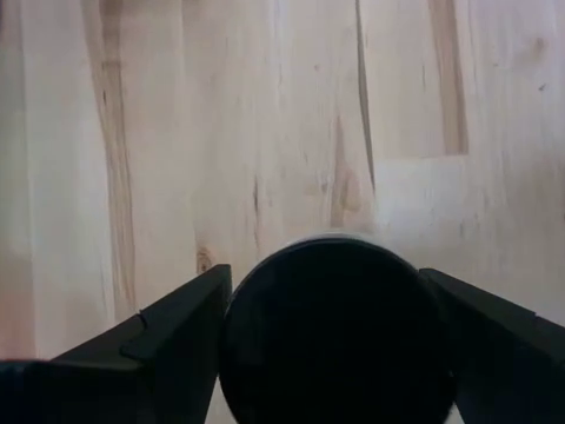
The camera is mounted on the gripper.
[request] What's the fingertip-to-target distance if the target is the dark jar @ (334,324)?
[reply] 3.9 cm
